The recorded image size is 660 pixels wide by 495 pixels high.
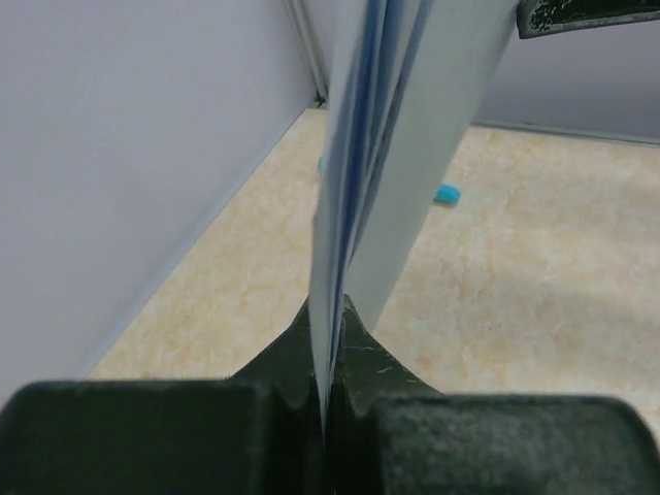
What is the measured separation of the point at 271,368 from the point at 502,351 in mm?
479

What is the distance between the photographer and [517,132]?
72.4 cm

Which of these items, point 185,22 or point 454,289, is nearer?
point 454,289

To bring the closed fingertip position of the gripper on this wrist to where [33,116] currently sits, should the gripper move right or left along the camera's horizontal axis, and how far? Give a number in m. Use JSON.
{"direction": "left", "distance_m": 0.344}

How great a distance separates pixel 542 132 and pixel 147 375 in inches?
28.22

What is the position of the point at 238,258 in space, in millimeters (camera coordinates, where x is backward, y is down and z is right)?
(-702, 17, -144)

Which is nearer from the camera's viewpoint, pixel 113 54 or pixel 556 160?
pixel 113 54

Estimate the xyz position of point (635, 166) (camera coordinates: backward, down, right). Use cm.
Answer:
(-62.0, -11.4, 42.9)

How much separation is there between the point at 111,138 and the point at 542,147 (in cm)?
63.1

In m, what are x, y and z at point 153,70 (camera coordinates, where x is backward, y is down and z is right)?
(-0.627, -0.251, -0.251)

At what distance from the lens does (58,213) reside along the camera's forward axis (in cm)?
56.1

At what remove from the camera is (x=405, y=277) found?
60.0cm

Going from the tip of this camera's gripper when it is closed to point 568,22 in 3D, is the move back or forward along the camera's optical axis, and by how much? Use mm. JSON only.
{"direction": "forward", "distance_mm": 41}

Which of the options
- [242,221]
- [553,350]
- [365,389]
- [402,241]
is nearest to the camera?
[365,389]

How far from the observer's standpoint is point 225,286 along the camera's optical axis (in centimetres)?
67.1

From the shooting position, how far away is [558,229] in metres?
0.588

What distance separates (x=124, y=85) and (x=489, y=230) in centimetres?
53.5

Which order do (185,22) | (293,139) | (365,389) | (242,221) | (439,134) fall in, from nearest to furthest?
(365,389), (439,134), (185,22), (242,221), (293,139)

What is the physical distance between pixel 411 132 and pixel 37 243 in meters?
0.562

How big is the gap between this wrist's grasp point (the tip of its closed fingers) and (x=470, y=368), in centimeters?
40.5

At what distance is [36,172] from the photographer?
1.732ft

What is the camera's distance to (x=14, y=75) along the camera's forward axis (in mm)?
486

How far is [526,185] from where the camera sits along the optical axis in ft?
2.131

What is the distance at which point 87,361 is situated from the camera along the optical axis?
2.095 feet

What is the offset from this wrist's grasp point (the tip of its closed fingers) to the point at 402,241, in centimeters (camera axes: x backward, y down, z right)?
(-3.0, -2.2, 2.9)

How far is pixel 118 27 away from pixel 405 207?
1.877 ft
